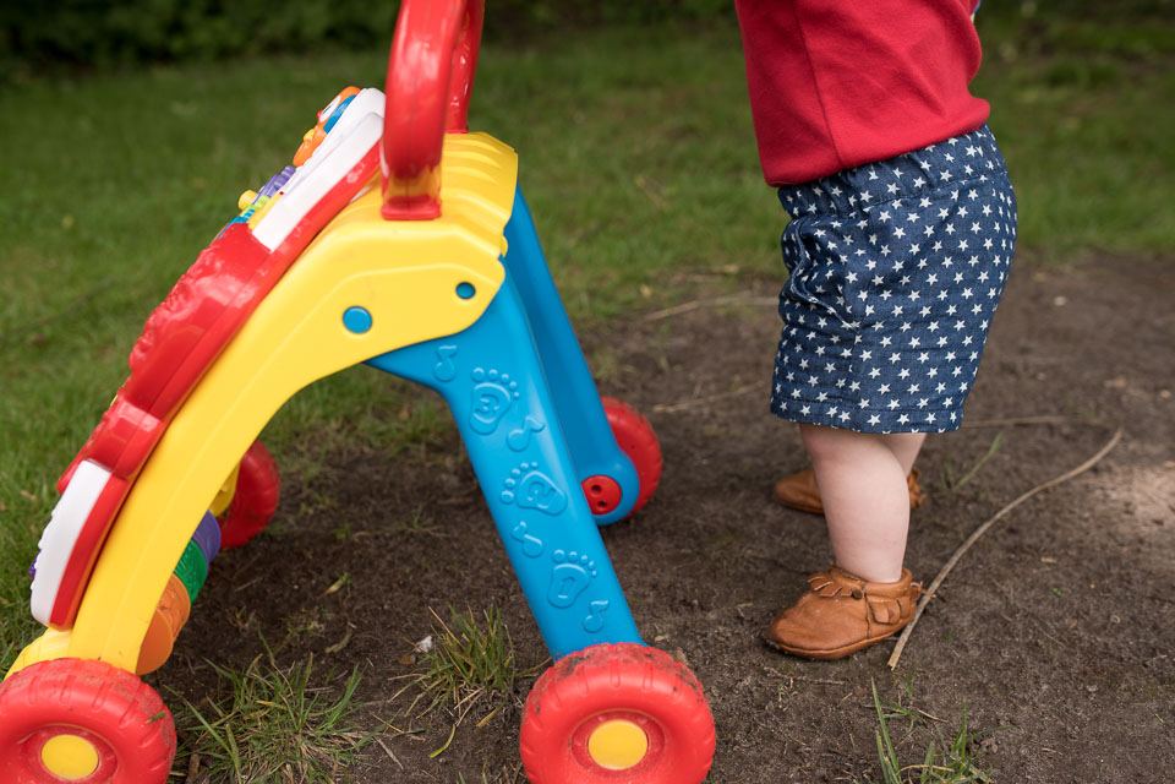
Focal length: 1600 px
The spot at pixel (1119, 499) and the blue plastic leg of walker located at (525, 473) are 21.2 inches apart.
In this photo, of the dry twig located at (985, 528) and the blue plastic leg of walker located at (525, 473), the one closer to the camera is the blue plastic leg of walker.
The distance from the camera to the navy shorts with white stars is 36.7 inches.
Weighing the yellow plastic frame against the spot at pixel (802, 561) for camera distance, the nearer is the yellow plastic frame.
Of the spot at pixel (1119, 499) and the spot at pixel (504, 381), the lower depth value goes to the spot at pixel (504, 381).
